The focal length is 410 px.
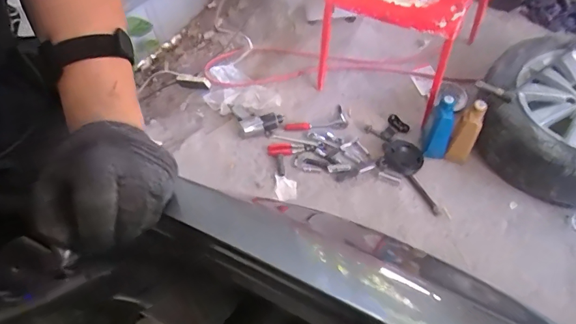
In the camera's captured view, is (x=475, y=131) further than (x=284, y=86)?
No

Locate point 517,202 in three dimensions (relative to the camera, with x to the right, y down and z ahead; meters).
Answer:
(0.748, 0.131, 1.344)

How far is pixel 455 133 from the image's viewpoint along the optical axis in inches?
51.37

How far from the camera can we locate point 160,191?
0.33 metres

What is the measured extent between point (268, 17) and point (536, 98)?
1126 mm

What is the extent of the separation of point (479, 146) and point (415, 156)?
200 mm

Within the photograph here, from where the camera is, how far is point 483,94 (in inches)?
51.04

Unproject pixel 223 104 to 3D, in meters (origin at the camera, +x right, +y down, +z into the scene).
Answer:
(-0.247, -0.220, 1.574)

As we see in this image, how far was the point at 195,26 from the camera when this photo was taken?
6.707ft

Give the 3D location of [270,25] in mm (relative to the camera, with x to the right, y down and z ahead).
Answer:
(-75, -594, 1788)

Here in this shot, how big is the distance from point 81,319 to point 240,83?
1348 millimetres

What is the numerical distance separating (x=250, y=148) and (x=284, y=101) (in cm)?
21.6

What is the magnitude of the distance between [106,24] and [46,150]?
0.628ft

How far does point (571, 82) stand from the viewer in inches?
51.47

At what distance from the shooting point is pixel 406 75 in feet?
5.14

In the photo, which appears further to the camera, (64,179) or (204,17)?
(204,17)

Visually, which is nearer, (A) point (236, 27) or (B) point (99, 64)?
(B) point (99, 64)

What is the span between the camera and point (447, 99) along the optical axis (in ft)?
4.22

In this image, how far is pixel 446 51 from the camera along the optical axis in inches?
42.44

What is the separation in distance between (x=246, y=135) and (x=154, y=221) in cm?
111.8

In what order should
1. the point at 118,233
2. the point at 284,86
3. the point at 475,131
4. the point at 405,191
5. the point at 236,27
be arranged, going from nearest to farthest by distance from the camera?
1. the point at 118,233
2. the point at 475,131
3. the point at 405,191
4. the point at 284,86
5. the point at 236,27

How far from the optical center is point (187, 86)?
1712 mm

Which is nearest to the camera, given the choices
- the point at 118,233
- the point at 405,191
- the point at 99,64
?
the point at 118,233
